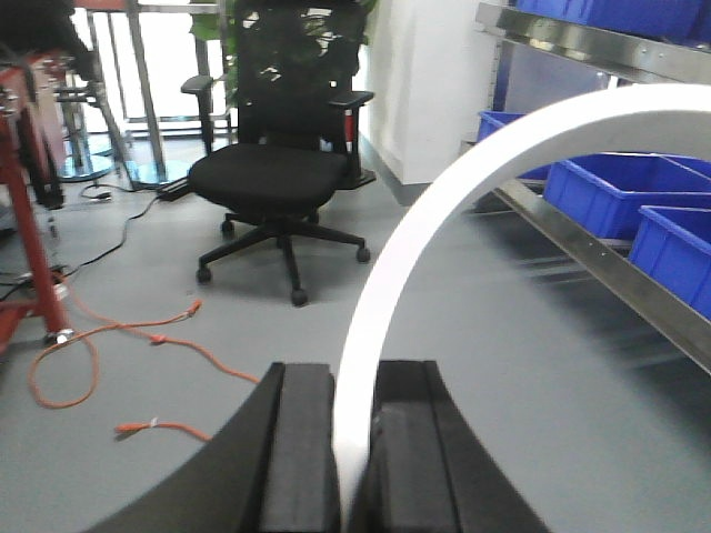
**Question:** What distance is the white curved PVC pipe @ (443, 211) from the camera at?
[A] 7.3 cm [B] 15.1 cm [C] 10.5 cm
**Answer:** C

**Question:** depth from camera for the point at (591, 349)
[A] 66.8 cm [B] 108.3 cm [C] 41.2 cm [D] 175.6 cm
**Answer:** D

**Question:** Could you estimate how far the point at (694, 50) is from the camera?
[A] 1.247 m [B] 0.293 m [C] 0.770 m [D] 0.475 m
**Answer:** A

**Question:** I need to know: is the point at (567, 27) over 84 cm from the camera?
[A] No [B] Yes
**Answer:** B

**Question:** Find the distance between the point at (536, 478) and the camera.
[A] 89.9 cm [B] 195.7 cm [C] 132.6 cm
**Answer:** C

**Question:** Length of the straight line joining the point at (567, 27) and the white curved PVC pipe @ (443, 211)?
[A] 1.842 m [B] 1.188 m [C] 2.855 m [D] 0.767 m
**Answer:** A

